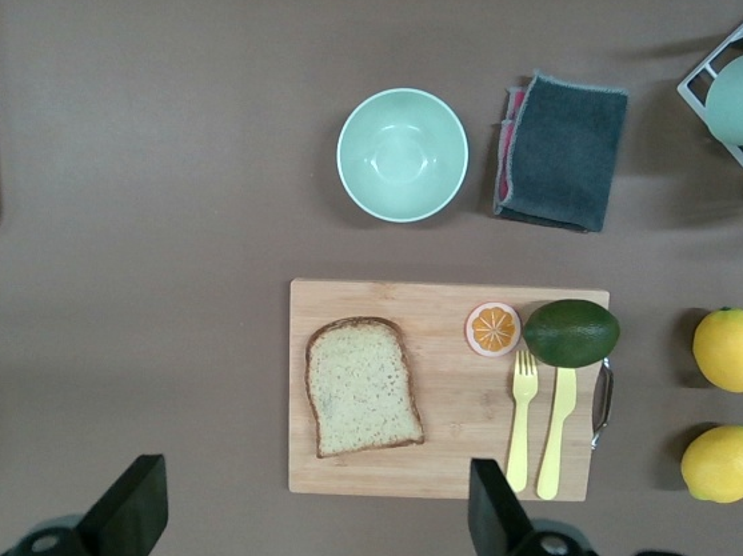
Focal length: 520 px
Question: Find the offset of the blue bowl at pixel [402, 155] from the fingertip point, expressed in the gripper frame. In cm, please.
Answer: 5.9 centimetres to the right, 14.6 centimetres up and 36.9 centimetres forward

